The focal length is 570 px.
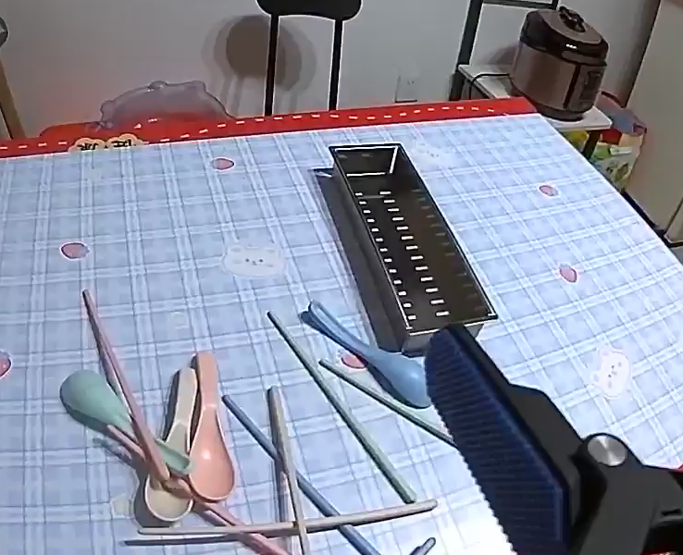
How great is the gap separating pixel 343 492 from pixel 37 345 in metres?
0.300

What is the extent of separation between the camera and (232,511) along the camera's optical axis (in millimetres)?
412

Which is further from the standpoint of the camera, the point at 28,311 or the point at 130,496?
the point at 28,311

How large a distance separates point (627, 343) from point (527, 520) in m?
0.589

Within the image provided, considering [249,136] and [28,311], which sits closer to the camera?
[28,311]

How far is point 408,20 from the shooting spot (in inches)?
62.13

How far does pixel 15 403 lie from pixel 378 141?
0.575 metres

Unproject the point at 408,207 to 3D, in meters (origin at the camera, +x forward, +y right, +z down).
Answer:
(0.697, 0.083, -0.083)

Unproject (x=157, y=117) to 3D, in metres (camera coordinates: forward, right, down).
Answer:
(1.375, -0.468, -0.409)

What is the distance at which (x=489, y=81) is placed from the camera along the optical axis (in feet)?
5.560

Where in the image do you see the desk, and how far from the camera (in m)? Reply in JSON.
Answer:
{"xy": [14, 248], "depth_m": 0.539}

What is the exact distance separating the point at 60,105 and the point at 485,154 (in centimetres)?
112.5

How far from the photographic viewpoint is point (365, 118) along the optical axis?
82.2 cm

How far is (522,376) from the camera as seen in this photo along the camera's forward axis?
545 mm

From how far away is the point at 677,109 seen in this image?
1789mm

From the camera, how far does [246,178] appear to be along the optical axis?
0.686 metres

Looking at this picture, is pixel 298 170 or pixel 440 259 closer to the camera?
pixel 440 259

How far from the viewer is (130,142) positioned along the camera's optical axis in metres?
0.700
